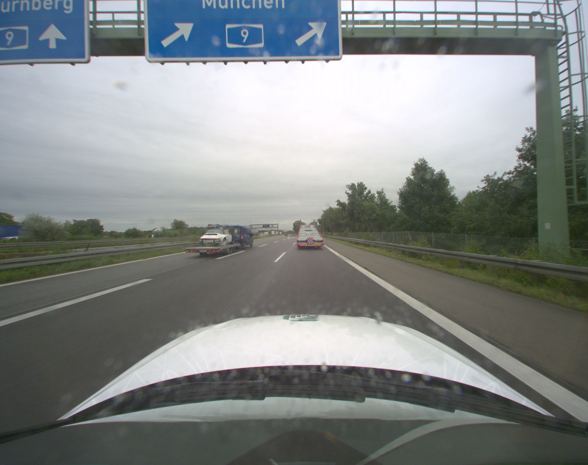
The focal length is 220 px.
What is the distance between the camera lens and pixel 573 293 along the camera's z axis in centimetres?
500

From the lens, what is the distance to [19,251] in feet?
29.9

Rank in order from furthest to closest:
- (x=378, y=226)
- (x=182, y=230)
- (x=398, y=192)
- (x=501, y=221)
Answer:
(x=182, y=230)
(x=378, y=226)
(x=398, y=192)
(x=501, y=221)

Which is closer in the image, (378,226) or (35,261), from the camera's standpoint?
(35,261)

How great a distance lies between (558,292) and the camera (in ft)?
16.3

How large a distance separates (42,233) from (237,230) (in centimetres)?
2273

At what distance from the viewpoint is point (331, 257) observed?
43.6ft

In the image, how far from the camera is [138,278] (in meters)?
7.37

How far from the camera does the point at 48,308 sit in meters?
4.51

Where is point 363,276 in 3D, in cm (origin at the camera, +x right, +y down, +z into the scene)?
(220, 151, 742)

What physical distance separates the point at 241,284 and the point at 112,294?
3.22 meters

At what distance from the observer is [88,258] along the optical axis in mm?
10439

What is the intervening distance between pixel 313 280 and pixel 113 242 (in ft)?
114

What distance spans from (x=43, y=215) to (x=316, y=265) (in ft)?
109

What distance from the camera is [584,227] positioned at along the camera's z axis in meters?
8.87

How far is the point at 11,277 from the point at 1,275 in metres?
0.26

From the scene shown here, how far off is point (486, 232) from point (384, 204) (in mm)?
26483

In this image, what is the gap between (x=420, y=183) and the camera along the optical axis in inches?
1203

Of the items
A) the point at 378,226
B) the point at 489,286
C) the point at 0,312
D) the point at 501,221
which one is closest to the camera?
the point at 0,312

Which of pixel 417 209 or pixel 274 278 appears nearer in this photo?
pixel 274 278

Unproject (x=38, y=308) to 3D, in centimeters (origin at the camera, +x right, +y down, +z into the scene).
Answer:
(-527, 155, 447)

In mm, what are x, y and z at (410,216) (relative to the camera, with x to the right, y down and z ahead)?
(15782, -2005, 30967)

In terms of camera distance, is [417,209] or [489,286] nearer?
[489,286]
